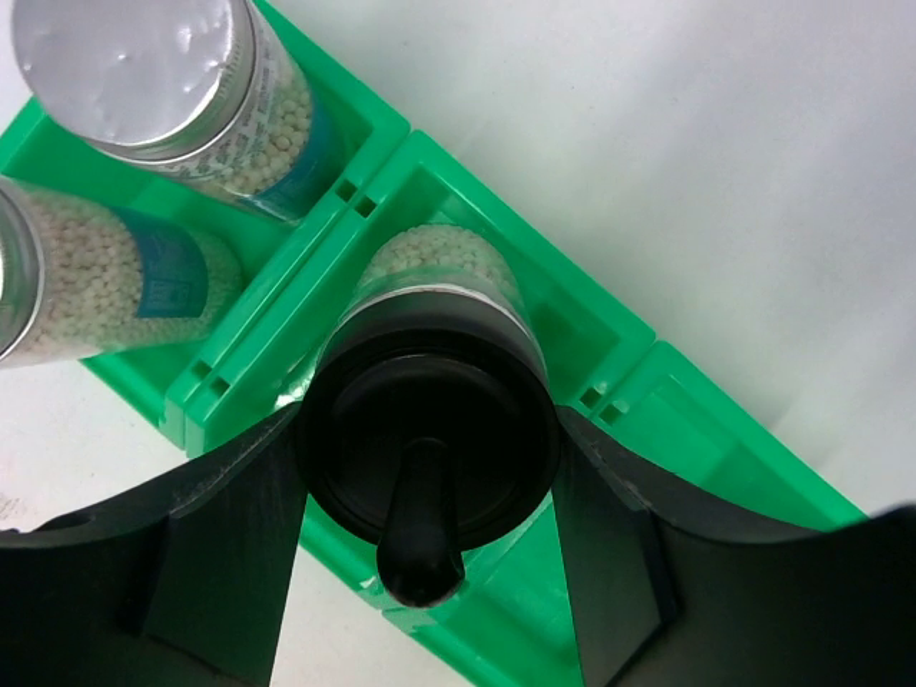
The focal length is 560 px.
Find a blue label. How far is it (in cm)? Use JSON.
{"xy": [173, 261], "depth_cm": 21.9}
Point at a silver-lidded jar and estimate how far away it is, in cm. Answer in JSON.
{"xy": [186, 89], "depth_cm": 13.5}
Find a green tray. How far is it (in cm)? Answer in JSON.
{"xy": [39, 153], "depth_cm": 21.8}
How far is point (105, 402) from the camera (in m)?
0.30
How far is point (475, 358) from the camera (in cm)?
11.7
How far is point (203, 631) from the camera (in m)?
0.09
